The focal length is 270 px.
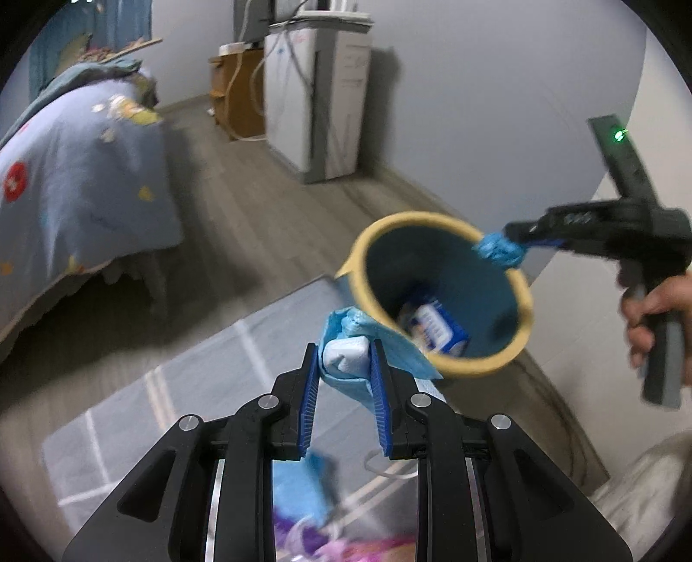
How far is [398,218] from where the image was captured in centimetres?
38.0

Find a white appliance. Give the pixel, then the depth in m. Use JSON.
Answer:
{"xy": [320, 99], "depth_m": 0.675}

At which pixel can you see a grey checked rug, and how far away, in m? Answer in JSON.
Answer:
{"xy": [172, 410], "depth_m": 0.213}

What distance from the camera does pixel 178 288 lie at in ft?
1.884

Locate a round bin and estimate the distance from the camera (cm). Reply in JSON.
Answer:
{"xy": [475, 302], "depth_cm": 42.6}

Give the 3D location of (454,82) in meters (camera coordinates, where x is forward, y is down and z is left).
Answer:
(0.529, -0.557, -0.296)

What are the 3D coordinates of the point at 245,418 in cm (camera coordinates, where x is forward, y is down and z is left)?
(6.6, 3.8, 2.9)

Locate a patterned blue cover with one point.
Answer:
[78,186]

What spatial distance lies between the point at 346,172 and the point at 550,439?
1086 mm

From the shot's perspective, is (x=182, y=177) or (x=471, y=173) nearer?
(x=471, y=173)

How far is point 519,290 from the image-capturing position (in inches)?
12.73

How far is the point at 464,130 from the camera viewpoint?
1.950 ft

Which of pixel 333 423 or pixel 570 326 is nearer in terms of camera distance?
pixel 333 423

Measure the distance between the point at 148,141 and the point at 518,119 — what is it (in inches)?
30.76

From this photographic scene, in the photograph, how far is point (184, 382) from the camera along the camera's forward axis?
23.4cm

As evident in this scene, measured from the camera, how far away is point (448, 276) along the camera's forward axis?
45.7 cm

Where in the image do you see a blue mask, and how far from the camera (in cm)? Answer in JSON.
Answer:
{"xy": [346, 361], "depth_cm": 11.4}

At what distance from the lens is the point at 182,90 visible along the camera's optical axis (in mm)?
1789

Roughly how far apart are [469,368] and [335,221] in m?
0.630

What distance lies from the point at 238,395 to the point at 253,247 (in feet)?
1.688

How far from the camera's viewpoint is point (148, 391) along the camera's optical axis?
0.714 ft

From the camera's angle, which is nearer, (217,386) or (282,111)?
(217,386)
